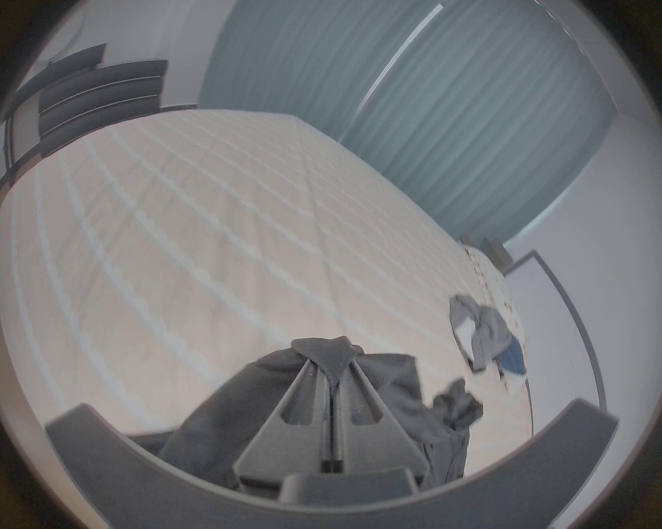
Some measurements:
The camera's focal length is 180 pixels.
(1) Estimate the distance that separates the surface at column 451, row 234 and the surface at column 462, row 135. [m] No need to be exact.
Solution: about 0.82 metres
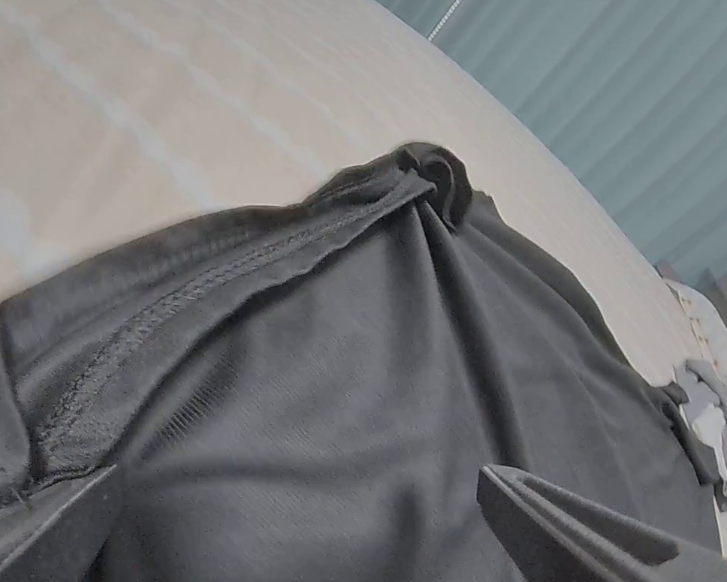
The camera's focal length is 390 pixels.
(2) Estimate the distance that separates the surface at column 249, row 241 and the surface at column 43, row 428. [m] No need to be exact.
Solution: about 0.10 metres
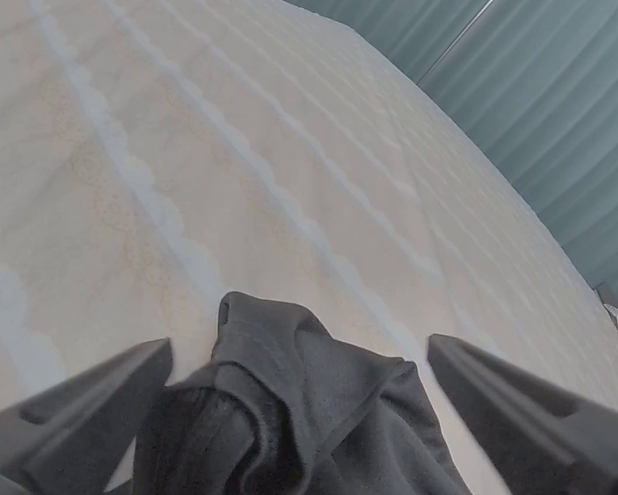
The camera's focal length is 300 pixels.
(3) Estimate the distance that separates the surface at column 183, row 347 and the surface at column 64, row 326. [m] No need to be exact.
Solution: about 0.04 metres
